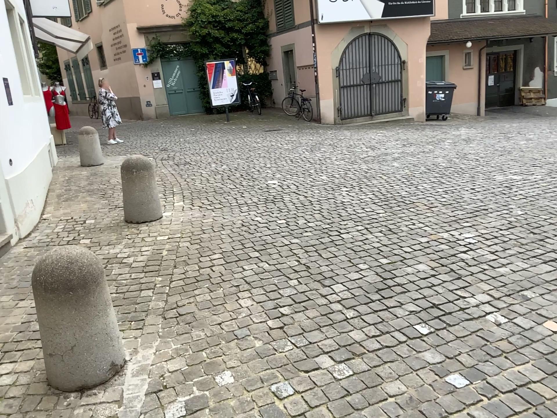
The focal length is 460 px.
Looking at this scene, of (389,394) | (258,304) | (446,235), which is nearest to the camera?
(389,394)

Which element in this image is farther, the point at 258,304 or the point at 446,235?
the point at 446,235

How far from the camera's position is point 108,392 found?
2311mm

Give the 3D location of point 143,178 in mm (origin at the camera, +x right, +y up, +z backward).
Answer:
(-1362, 321, -4848)

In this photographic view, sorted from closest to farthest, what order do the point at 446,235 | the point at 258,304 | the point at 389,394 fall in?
the point at 389,394 → the point at 258,304 → the point at 446,235

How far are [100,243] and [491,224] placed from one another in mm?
3729

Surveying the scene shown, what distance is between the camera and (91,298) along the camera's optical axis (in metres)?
2.32

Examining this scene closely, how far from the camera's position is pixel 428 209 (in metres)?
4.97

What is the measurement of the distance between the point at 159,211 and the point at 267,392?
3050 mm

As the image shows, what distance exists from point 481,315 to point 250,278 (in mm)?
1580

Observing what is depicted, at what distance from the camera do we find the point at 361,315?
2.88m

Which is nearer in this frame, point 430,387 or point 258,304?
point 430,387

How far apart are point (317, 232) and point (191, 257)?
1.21 metres

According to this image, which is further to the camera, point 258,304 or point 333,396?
point 258,304

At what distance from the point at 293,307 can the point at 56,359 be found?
1.41m

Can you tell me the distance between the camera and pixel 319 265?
365 cm

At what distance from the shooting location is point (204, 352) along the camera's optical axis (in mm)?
2566

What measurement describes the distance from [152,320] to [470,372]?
1.87 metres

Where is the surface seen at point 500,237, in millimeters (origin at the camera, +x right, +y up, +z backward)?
(2007, -248, -4098)

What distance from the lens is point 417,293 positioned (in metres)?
3.13

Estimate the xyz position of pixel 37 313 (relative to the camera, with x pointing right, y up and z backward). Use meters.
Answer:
(-1.21, -0.53, -2.36)

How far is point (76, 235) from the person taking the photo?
466 centimetres

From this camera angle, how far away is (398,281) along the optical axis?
3.33 meters
